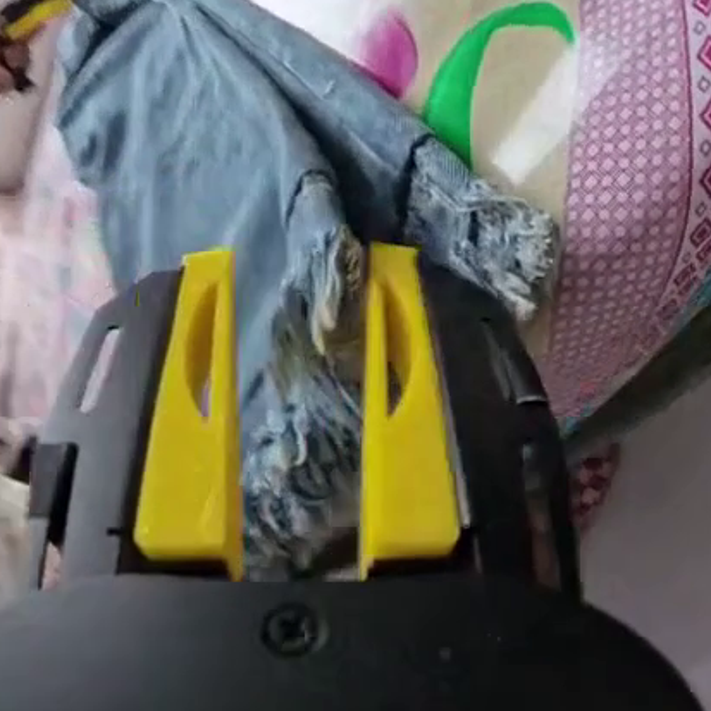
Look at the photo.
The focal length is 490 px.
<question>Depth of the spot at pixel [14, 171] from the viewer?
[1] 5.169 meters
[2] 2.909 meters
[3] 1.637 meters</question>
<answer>3</answer>
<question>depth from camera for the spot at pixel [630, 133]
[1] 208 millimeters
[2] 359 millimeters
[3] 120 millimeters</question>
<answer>3</answer>
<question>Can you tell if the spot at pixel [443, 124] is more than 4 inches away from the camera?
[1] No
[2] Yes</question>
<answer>2</answer>
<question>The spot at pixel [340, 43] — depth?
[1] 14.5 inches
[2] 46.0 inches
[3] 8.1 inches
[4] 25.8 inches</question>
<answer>3</answer>
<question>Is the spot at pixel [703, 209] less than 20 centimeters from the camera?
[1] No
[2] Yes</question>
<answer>2</answer>
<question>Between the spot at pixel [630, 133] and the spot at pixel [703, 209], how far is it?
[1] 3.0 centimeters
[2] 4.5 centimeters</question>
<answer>1</answer>
